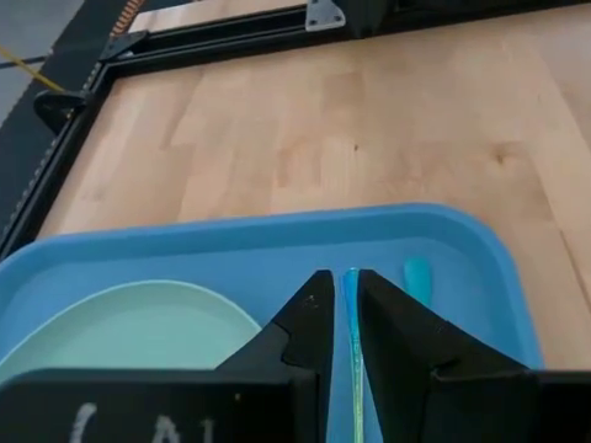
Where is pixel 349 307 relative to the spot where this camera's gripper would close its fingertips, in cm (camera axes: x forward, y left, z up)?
(18.8, -2.7, -4.4)

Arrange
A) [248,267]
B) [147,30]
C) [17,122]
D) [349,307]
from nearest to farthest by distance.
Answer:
[349,307] → [248,267] → [147,30] → [17,122]

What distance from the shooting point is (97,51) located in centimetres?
245.1

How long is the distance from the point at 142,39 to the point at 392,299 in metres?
0.611

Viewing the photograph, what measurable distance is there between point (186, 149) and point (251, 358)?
415 millimetres

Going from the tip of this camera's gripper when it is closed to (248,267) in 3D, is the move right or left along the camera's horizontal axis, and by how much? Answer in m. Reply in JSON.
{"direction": "left", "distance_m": 0.053}

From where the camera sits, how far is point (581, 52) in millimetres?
397

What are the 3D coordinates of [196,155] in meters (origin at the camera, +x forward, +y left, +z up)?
(0.440, 0.108, 0.072)

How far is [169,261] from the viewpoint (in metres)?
0.361

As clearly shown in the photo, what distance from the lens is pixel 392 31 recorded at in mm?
485

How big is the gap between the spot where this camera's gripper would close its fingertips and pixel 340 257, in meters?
0.217

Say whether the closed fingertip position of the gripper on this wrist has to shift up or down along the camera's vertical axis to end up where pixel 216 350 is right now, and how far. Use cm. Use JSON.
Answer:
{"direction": "down", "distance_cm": 7.7}

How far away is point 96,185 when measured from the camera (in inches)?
17.62

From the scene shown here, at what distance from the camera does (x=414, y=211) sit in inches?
12.21

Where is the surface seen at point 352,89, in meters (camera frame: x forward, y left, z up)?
(0.444, -0.064, 0.148)

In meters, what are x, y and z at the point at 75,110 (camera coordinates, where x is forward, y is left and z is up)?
(0.509, 0.277, 0.140)

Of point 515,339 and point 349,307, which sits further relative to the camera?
point 349,307

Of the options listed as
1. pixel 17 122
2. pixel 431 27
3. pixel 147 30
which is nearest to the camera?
pixel 431 27

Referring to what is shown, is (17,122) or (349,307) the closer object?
(349,307)

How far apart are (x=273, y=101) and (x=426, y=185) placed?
0.211 meters

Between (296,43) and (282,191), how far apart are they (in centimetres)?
23.4

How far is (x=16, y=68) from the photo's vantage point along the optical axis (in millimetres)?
2570

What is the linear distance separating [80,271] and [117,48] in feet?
1.172

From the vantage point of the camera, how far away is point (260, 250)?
1.134ft

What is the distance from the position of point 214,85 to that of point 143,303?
0.304 m

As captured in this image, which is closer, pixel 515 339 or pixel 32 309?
pixel 515 339

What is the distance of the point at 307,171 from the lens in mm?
390
